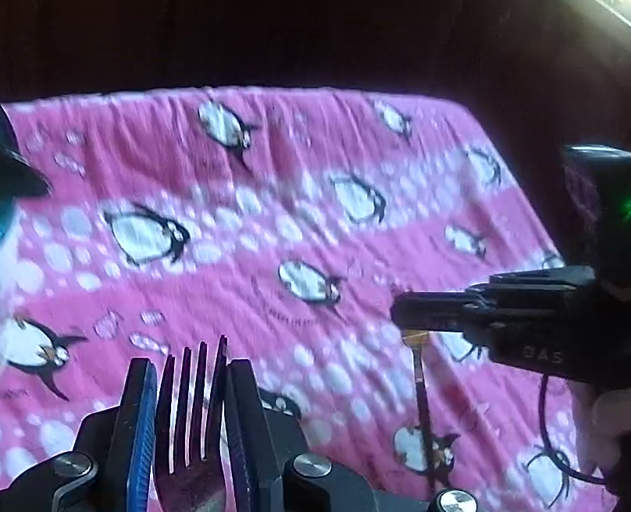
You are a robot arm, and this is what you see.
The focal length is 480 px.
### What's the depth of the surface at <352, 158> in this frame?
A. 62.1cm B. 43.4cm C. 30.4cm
B.

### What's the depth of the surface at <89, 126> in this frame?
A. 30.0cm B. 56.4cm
A.

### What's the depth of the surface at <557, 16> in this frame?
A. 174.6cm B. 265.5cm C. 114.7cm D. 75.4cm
D.

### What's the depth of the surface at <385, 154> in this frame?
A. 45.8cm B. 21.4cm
A.

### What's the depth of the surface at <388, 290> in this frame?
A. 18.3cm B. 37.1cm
B.

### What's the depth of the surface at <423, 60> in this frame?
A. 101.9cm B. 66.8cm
A.

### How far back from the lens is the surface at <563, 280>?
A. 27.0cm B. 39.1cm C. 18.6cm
A.

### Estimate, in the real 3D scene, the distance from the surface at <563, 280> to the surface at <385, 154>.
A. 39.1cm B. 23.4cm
B.

